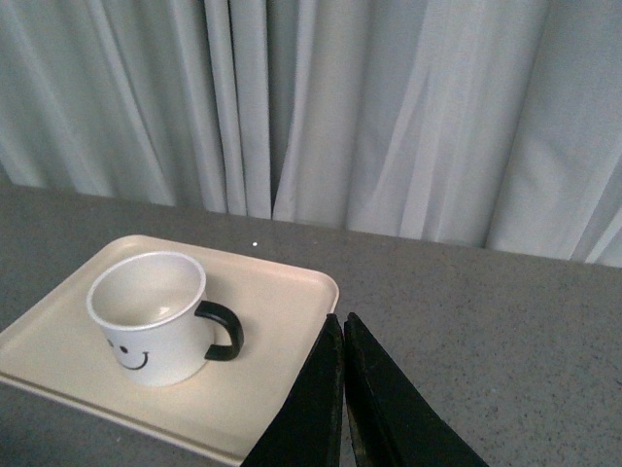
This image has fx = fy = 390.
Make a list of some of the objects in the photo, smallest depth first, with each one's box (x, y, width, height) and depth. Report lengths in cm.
- beige tray: [0, 235, 338, 230], 37.4 cm
- white smiley mug: [86, 251, 158, 135], 37.6 cm
- white curtain: [0, 0, 622, 266], 43.2 cm

